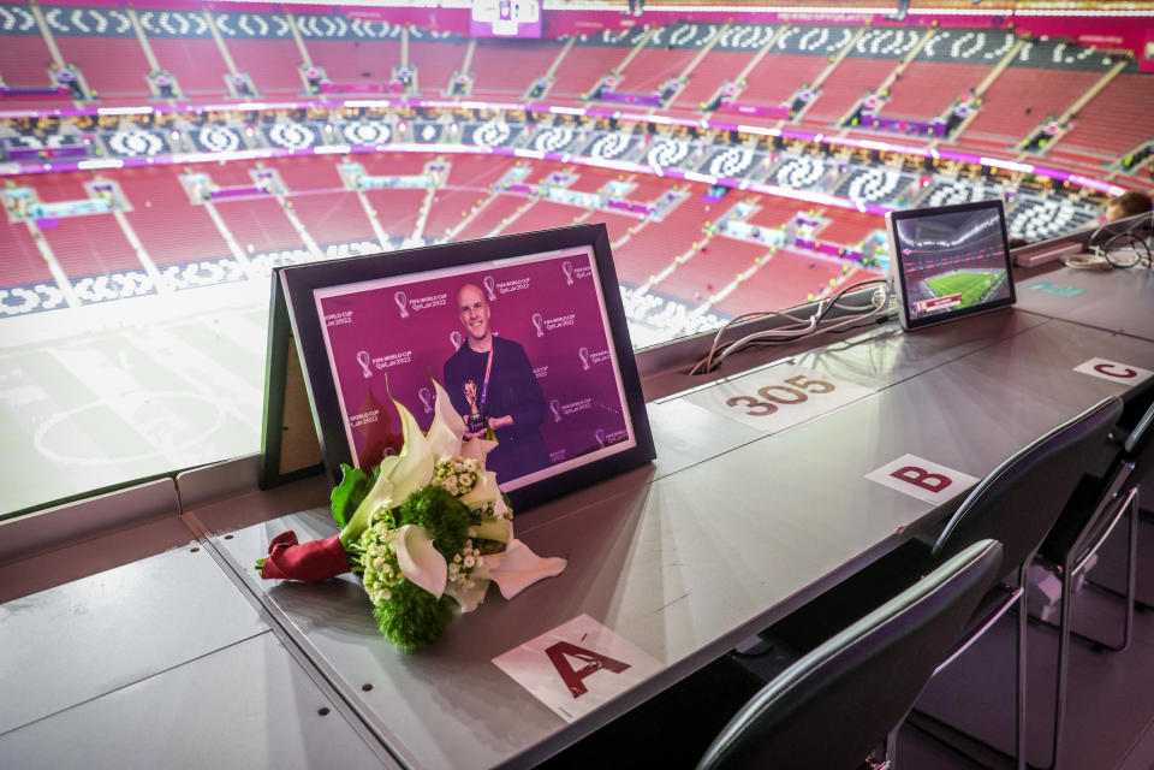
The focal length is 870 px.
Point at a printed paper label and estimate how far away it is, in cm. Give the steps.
Pixel: (779, 396)
Endpoints: (688, 401), (875, 391)
Size in pixels = √((875 - 688)² + (401 - 391)²) = 187 px
Actual size ≈ 35.7 cm
Distance from the camera = focal length · actual size / size in pixels = 870 · 35.7 / 187 = 166.1 cm
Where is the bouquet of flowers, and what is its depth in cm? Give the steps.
Pixel: (420, 532)
Endpoints: (266, 578), (506, 503)
Size in pixels = √((506 - 266)² + (578 - 503)²) = 251 px
Actual size ≈ 28.3 cm
Distance from the camera = focal length · actual size / size in pixels = 870 · 28.3 / 251 = 98.1 cm
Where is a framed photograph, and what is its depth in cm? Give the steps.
Pixel: (479, 351)
Endpoints: (291, 319), (637, 380)
Size in pixels = √((637 - 291)² + (380 - 319)²) = 351 px
Actual size ≈ 48.8 cm
Distance from the camera = focal length · actual size / size in pixels = 870 · 48.8 / 351 = 121.0 cm
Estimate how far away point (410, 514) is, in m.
0.946
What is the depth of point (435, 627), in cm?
93.6
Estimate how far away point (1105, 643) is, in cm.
196.8
